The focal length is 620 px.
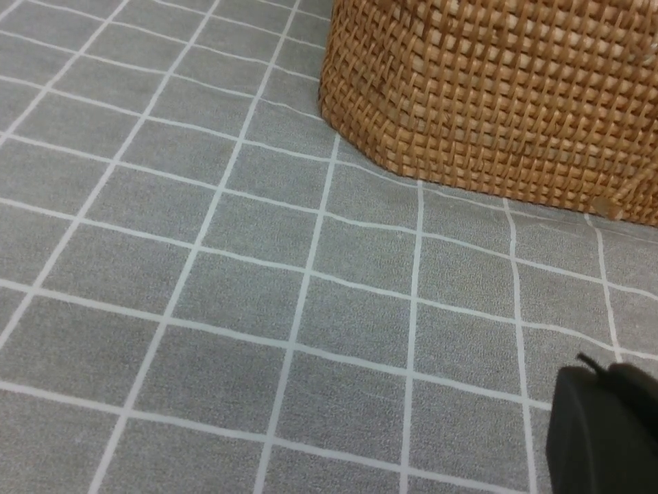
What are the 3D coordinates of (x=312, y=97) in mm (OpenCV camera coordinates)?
(-10, -86, 359)

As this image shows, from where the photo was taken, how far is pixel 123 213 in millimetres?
268

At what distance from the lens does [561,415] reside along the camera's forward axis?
0.11 m

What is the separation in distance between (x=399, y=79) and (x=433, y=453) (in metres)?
0.17

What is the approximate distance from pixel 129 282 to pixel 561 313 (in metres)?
0.19

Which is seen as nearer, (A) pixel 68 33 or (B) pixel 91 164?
(B) pixel 91 164

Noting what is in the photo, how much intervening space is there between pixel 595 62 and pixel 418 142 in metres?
0.09

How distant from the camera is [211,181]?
0.29 metres

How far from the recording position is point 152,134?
0.31 m

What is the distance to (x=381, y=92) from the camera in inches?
11.82

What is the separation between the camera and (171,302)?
240mm

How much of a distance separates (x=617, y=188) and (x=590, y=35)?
3.55 inches

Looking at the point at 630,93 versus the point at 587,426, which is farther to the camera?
the point at 630,93

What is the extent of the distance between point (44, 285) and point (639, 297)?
26.7 centimetres

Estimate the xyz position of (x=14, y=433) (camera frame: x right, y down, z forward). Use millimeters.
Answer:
(-96, 57, 195)

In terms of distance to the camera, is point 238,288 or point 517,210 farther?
point 517,210

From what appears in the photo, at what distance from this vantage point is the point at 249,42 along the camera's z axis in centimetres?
38.8

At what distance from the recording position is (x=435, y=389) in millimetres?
238

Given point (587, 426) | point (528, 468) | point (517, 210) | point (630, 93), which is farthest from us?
point (517, 210)

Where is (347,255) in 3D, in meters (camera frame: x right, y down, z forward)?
(0.009, 0.004, 0.278)

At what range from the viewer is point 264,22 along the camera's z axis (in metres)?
0.41

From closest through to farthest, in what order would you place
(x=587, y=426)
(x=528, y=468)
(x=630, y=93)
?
(x=587, y=426) < (x=528, y=468) < (x=630, y=93)

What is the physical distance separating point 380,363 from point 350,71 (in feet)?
0.50
